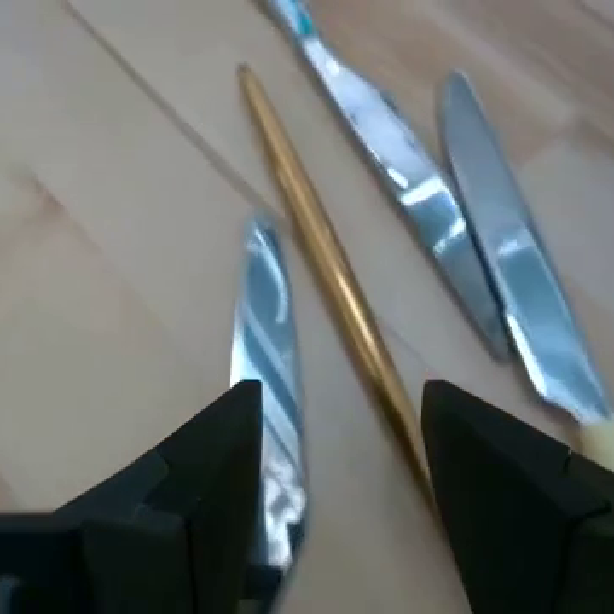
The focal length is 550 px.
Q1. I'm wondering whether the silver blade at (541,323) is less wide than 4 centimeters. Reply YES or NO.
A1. YES

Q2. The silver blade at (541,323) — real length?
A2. about 10.1 centimeters

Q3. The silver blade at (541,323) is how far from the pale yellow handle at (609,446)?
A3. about 3.3 centimeters

